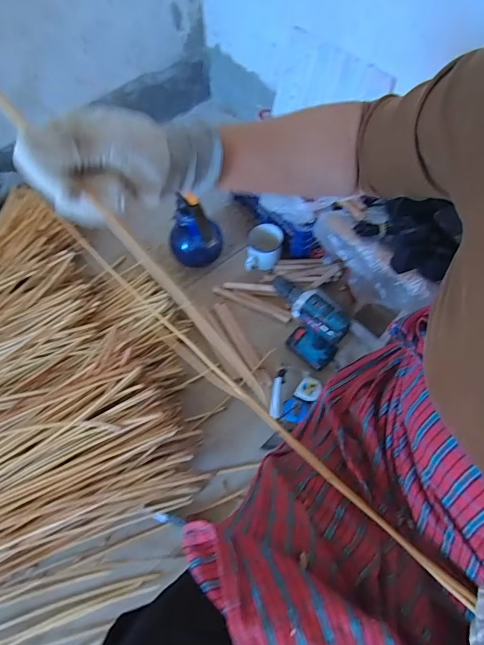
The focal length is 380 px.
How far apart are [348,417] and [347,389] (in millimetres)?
39

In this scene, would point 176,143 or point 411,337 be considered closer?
point 176,143

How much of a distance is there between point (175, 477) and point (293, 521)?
1.423 feet

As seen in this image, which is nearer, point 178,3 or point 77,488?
point 77,488

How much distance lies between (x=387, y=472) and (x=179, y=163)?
0.372 m

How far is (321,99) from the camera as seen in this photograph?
0.954 m

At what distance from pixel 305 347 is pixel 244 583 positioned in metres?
0.602

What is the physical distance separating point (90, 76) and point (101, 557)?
1212 millimetres

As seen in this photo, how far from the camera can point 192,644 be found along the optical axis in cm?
32.5

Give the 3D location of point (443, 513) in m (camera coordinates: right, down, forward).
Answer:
(0.185, 0.176, 0.353)

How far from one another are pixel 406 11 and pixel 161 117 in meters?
0.822

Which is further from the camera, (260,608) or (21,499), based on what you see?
(21,499)

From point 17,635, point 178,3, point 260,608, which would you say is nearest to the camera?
point 260,608

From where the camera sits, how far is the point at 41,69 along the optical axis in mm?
973

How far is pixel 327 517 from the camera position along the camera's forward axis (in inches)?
14.87

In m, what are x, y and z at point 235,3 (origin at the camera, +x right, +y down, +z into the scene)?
(-0.017, -0.870, 1.050)

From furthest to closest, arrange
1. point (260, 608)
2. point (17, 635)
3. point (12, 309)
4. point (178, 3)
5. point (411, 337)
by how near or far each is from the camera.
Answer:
point (178, 3) > point (12, 309) > point (17, 635) > point (411, 337) > point (260, 608)

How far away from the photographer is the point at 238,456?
0.828 meters

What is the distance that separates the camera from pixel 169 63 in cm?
118.9

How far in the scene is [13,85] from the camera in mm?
966

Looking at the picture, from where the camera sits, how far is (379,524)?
0.375 metres

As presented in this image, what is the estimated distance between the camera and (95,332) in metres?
0.849

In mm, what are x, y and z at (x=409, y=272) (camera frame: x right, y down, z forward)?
(294, -88, 676)
